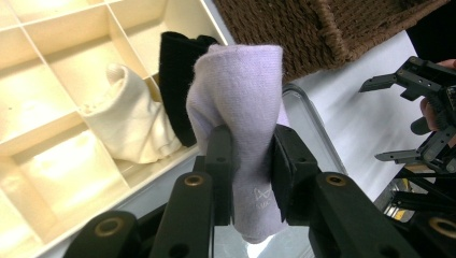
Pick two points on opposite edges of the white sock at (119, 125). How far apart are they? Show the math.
Real size: about 4.4 cm
Edges: (101, 140), (152, 100)
Size in pixels = sqrt((152 - 101)^2 + (140 - 100)^2) = 65 px
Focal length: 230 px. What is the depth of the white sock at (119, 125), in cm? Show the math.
Distance from the camera = focal length * real size / size in pixels = 230 * 4.4 / 65 = 15.6 cm
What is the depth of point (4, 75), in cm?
18.0
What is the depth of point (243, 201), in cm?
10.2
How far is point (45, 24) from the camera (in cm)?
15.9
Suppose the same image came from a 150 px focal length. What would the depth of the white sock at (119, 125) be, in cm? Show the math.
Distance from the camera = focal length * real size / size in pixels = 150 * 4.4 / 65 = 10.2 cm
